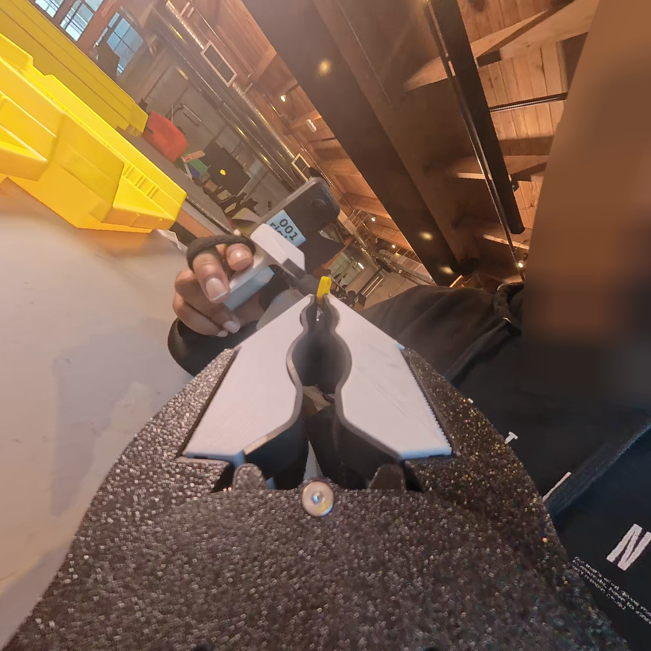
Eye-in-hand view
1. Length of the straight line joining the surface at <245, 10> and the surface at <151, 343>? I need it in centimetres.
644.0 cm
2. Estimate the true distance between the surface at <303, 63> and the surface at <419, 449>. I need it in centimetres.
445.0 cm
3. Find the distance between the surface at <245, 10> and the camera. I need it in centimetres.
426.0 cm
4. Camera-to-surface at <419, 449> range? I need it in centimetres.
6.5 cm
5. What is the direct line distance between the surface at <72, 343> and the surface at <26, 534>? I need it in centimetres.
13.0 cm
